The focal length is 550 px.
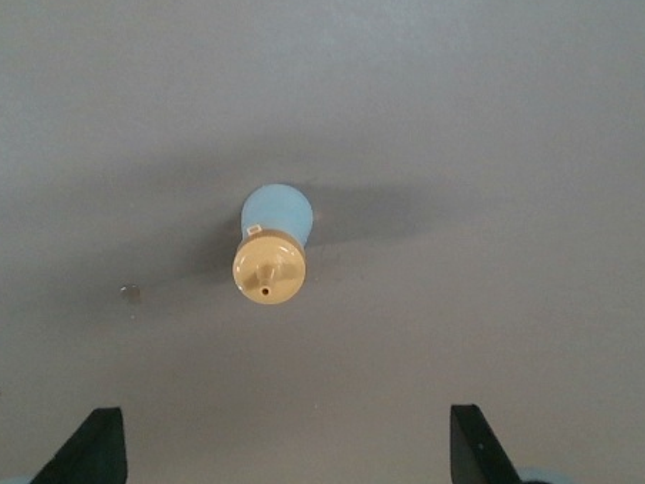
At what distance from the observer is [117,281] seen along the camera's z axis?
571 mm

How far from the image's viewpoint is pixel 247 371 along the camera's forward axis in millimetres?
605

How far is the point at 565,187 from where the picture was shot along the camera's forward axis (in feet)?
1.822

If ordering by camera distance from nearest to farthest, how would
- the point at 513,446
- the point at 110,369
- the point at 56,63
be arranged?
the point at 56,63, the point at 110,369, the point at 513,446

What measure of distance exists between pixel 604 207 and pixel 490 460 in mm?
516

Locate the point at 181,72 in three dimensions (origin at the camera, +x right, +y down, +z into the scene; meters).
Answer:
(-0.132, -0.160, 0.511)

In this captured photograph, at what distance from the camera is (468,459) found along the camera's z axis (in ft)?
0.433

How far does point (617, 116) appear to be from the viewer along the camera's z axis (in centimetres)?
53.5

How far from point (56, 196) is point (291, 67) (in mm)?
264

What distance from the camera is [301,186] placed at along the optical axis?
1.796ft

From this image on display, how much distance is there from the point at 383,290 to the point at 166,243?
228 mm

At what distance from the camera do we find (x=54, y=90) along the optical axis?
1.679 ft

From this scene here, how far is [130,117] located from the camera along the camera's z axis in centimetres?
52.2

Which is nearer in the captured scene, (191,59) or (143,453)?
(191,59)

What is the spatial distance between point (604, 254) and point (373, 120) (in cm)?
28.4

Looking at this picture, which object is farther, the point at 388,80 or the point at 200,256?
the point at 200,256

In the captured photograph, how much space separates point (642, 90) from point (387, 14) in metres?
0.263

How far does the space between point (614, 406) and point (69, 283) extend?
613 millimetres

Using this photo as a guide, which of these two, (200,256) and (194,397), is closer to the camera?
(200,256)

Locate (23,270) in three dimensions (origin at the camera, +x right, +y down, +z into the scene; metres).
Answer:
(-0.305, 0.029, 0.563)

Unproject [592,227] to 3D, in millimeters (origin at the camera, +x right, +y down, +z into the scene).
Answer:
(280, -15, 569)

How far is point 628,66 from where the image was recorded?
52.1cm

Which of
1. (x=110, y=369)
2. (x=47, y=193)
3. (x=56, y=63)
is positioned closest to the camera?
(x=56, y=63)
